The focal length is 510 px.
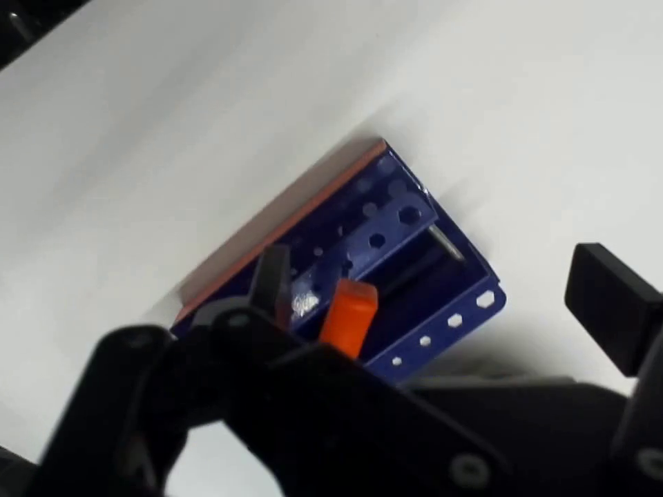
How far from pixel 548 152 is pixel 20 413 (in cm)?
40.5

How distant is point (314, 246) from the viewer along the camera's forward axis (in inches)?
11.46

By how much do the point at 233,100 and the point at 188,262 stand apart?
107 millimetres

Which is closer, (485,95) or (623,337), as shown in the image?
(623,337)

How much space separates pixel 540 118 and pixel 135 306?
0.288 metres

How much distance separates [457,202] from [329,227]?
92mm

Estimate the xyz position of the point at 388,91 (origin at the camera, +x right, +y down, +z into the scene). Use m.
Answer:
(0.035, -0.095, 0.304)

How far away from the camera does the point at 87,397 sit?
0.090 m

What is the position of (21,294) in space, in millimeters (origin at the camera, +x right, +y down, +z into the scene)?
(-203, 30, 342)

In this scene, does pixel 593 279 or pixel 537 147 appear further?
pixel 537 147

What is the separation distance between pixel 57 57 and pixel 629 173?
1.158ft

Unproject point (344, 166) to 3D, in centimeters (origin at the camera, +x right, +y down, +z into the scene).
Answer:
(0.8, -5.1, 31.5)

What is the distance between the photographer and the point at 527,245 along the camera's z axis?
334 mm

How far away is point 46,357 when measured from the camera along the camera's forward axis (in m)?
0.357

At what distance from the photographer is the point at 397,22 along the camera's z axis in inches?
11.52

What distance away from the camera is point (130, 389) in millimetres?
92

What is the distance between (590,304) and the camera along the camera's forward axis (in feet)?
0.475

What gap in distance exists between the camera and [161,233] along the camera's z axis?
32.6 cm

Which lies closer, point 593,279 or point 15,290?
point 593,279

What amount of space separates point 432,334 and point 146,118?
210mm

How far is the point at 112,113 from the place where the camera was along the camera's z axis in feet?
0.996
